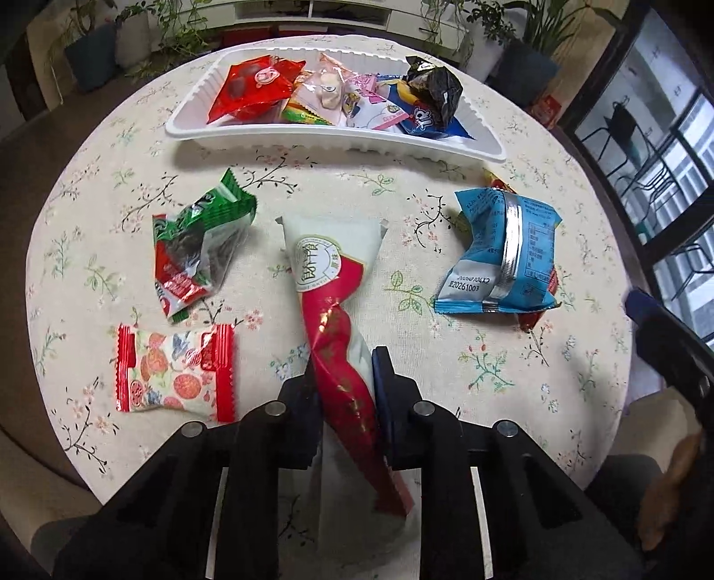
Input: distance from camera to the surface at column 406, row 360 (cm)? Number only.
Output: 13.2
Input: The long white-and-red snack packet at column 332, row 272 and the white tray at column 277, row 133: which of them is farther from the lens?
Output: white tray
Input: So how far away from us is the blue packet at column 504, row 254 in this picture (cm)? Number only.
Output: 13.2
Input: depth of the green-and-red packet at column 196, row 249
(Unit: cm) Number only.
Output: 11.7
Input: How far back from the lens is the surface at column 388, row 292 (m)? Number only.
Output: 0.148
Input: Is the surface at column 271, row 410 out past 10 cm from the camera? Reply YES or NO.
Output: NO
